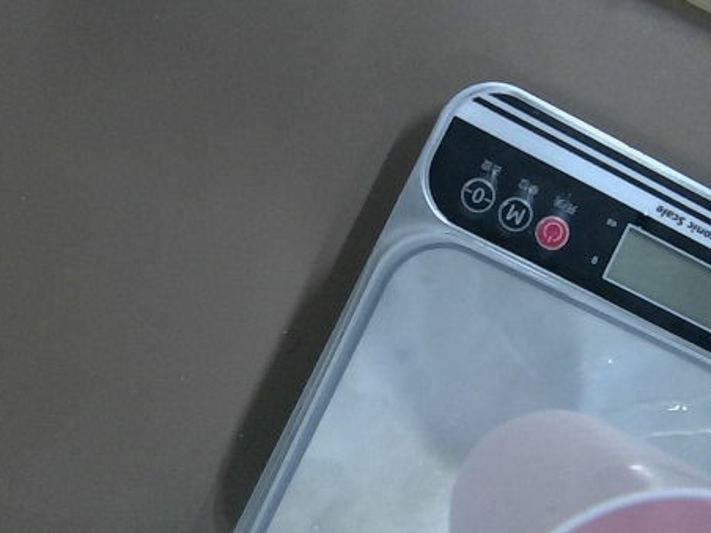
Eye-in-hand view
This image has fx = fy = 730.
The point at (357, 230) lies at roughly 26 centimetres from the camera.
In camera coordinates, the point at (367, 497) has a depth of 24 centimetres.
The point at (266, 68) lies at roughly 25 centimetres from the camera.
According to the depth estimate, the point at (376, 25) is 25 centimetres from the camera.
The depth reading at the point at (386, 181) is 26 centimetres.
